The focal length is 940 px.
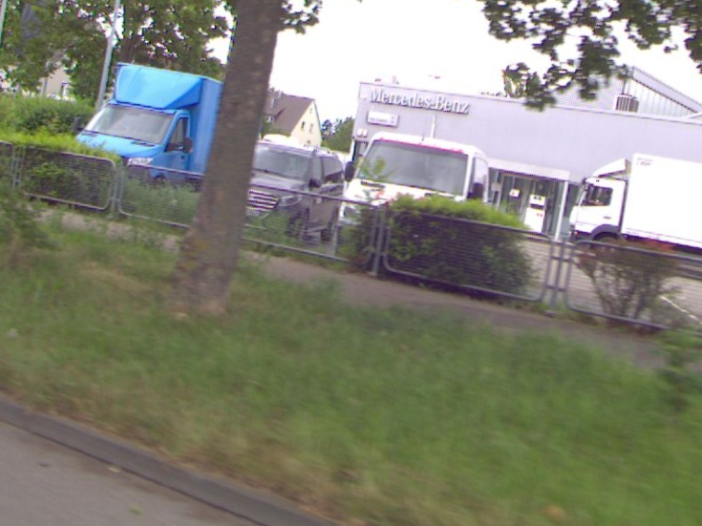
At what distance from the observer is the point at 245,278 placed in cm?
942

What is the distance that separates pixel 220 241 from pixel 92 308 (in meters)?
1.05

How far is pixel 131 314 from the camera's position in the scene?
7196 millimetres

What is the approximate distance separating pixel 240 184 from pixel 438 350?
1.99 m

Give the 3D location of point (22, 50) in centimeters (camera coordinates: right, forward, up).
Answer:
(-1128, 3277, 708)

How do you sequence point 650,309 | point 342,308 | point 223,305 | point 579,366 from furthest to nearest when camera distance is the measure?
point 650,309 > point 342,308 > point 223,305 > point 579,366

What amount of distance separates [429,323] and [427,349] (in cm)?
95

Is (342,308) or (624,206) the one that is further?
(624,206)

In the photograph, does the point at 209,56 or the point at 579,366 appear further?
the point at 209,56

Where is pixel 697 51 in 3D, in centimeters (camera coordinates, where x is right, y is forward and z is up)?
(291, 762, 170)

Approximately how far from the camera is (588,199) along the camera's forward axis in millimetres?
32510

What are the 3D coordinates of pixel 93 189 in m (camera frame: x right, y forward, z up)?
(-4.30, 16.05, 1.21)

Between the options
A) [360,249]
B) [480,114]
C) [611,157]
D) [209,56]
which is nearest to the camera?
[360,249]

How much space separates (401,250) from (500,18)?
3297 millimetres

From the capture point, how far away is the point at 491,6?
9.51 meters

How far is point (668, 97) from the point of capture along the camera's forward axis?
51.3 metres

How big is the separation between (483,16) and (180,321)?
5.31 metres

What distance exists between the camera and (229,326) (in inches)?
275

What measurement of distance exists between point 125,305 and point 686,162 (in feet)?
104

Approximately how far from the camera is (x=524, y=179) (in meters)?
38.5

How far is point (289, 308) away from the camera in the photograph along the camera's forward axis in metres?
8.29

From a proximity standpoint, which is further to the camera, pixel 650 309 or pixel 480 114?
pixel 480 114

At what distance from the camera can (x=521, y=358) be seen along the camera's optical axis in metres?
6.64
